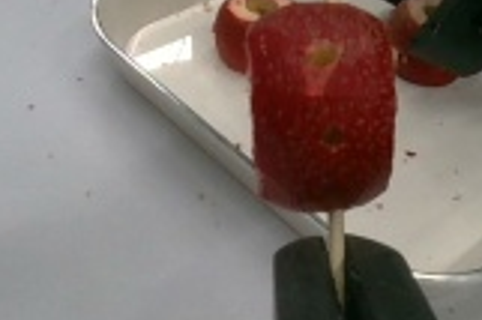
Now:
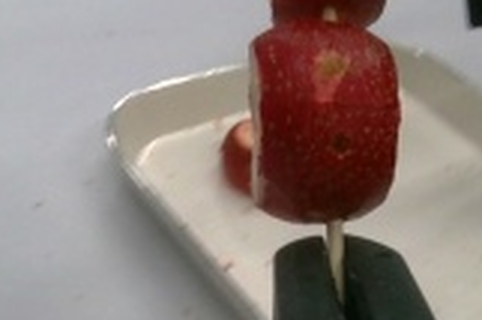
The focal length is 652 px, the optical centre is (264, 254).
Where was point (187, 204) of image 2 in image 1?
[186, 89]
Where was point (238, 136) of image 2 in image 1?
[231, 9]
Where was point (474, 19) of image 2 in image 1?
out of view
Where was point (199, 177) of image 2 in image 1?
[196, 61]
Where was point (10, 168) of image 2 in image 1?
out of view
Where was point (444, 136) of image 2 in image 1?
out of view
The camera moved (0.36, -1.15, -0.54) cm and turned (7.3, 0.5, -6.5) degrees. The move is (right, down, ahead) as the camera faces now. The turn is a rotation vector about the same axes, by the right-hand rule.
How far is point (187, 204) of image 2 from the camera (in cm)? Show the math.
In image 1: (186, 89)
Lens distortion: small
With the camera's turn undone = (186, 89) rotated by (-7.3, -0.5, 6.5) degrees = (196, 167)
Disparity in y = 167 - 204 = -37 px
Pixels from centre = 167 - 254 = -87 px
Depth = (focal length * move down - pixels from centre * move ahead) / disparity = (652 * (-1.15) - (-87) * (-0.54)) / (-37) = (-749.8 - 46.98) / (-37) = -796.78 / (-37) = 21.5 cm
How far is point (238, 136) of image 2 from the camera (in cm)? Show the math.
In image 1: (231, 9)
Lens distortion: small
With the camera's turn undone = (231, 9) rotated by (-7.3, -0.5, 6.5) degrees = (249, 97)
Disparity in y = 97 - 136 = -39 px
Pixels from centre = 97 - 254 = -157 px
Depth = (focal length * move down - pixels from centre * move ahead) / disparity = (652 * (-1.15) - (-157) * (-0.54)) / (-39) = (-749.8 - 84.78) / (-39) = -834.58 / (-39) = 21.4 cm
